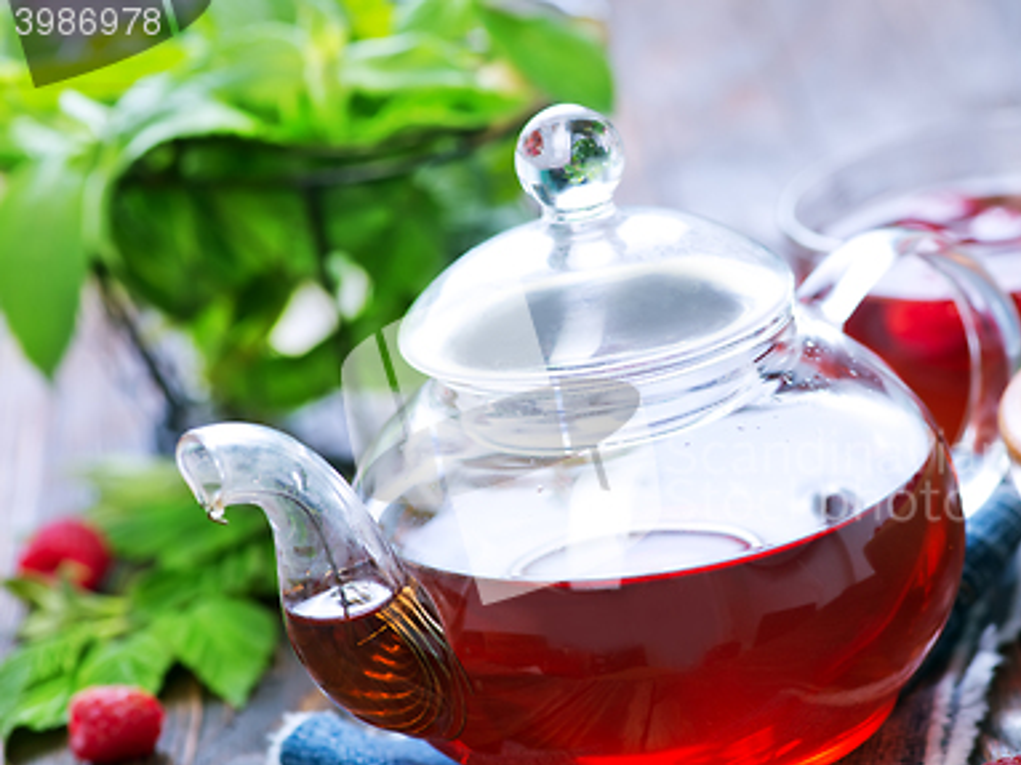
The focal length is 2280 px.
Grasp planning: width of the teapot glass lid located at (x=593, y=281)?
Approximately 0.075 meters.
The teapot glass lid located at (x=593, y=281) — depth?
Approximately 0.462 meters.
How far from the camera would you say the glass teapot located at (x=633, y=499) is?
Approximately 0.454 meters.
